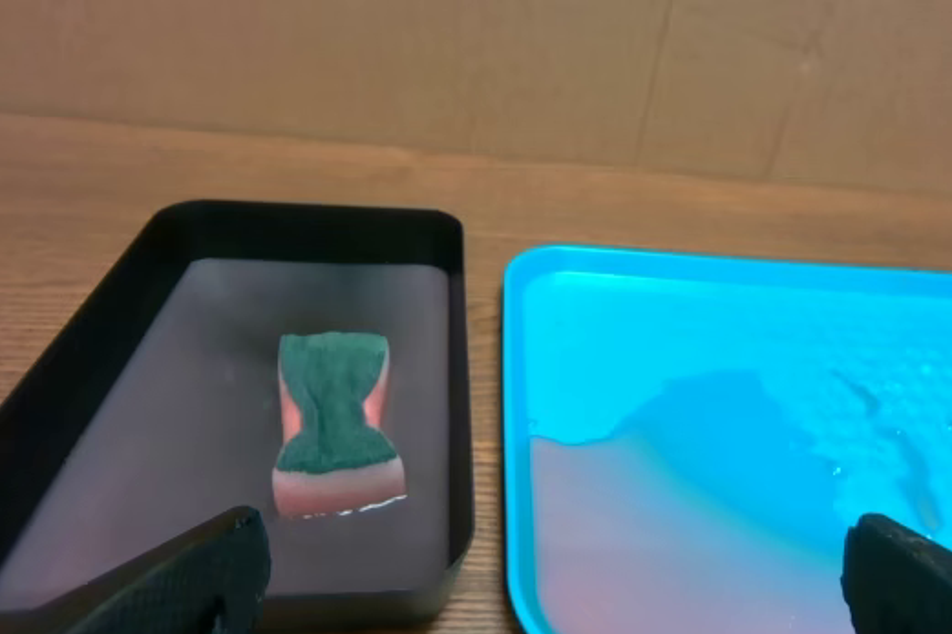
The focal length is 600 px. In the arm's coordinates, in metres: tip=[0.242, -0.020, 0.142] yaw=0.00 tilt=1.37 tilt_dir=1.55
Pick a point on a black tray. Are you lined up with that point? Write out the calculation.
Black tray: at (300, 218)
Where the gripper would land if lowered straight down: below the image
Error right in the image: about -0.154 m
Error up in the image: about 0.291 m
Image right, in the arm's axes = (cos(yaw), sin(yaw)) = (cos(0.00), sin(0.00)) = (1.000, 0.000)
Image up, in the arm's axes = (-sin(yaw), cos(yaw)) = (0.000, 1.000)
Move = error right * image right + error up * image up = -0.154 * (1.000, 0.000) + 0.291 * (0.000, 1.000) = (-0.154, 0.291) m
New position = tip + move = (0.242, -0.020) + (-0.154, 0.291) = (0.088, 0.271) m
Length of the move = sqrt((-0.154)^2 + 0.291^2) = 0.329 m
Lined up (within 0.02 m)? 0.329 >= 0.02, so no
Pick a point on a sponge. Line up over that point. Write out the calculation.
Sponge: at (337, 421)
Where the gripper would land if lowered straight down: below the image
Error right in the image: about -0.083 m
Error up in the image: about 0.130 m
Image right, in the arm's axes = (cos(yaw), sin(yaw)) = (cos(0.00), sin(0.00)) = (1.000, 0.000)
Image up, in the arm's axes = (-sin(yaw), cos(yaw)) = (0.000, 1.000)
Move = error right * image right + error up * image up = -0.083 * (1.000, 0.000) + 0.130 * (0.000, 1.000) = (-0.083, 0.130) m
New position = tip + move = (0.242, -0.020) + (-0.083, 0.130) = (0.159, 0.110) m
Length of the move = sqrt((-0.083)^2 + 0.130^2) = 0.154 m
Already lined up (within 0.02 m)? 0.154 >= 0.02, so no
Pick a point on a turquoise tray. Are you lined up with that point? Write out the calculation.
Turquoise tray: at (704, 348)
Where the gripper would land if lowered straight down: below the image
Error right in the image: about 0.115 m
Error up in the image: about 0.244 m
Image right, in the arm's axes = (cos(yaw), sin(yaw)) = (cos(0.00), sin(0.00)) = (1.000, 0.000)
Image up, in the arm's axes = (-sin(yaw), cos(yaw)) = (0.000, 1.000)
Move = error right * image right + error up * image up = 0.115 * (1.000, 0.000) + 0.244 * (0.000, 1.000) = (0.115, 0.244) m
New position = tip + move = (0.242, -0.020) + (0.115, 0.244) = (0.357, 0.224) m
Length of the move = sqrt(0.115^2 + 0.244^2) = 0.270 m
Lined up (within 0.02 m)? 0.270 >= 0.02, so no
